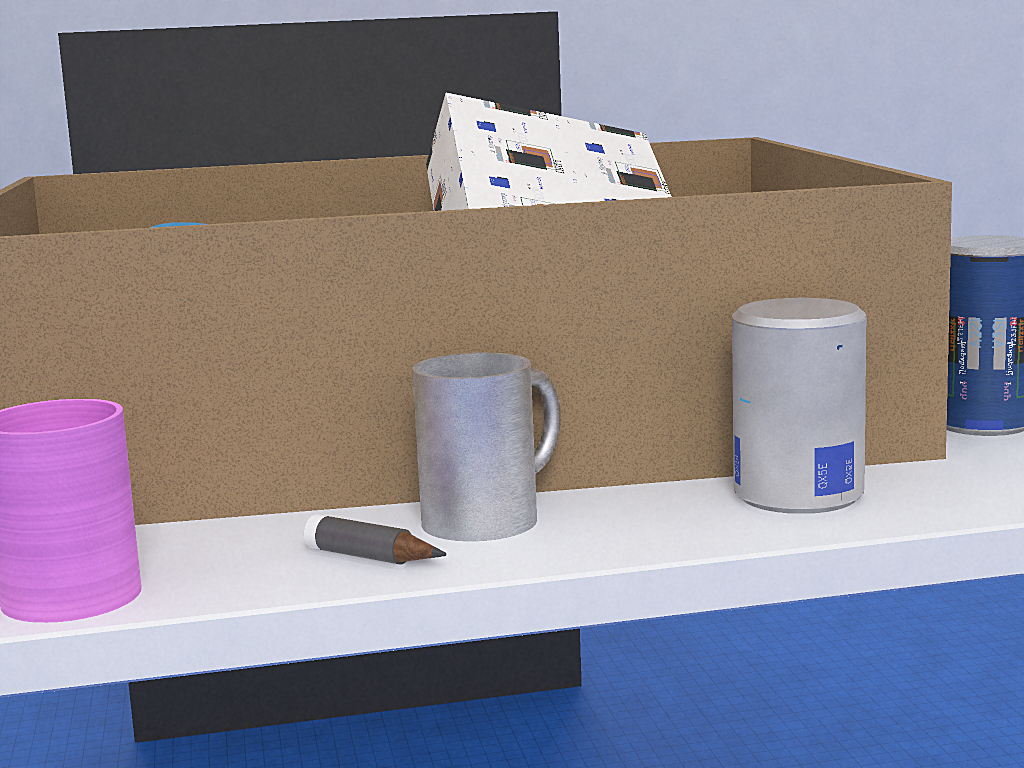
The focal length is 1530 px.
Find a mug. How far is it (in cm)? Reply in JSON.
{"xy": [480, 443], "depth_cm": 81.9}
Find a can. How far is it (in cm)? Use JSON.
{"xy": [986, 336], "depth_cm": 97.1}
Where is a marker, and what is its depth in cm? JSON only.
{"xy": [366, 540], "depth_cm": 80.1}
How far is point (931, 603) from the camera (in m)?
2.966
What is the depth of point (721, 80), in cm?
331.1
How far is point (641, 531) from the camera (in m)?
0.835
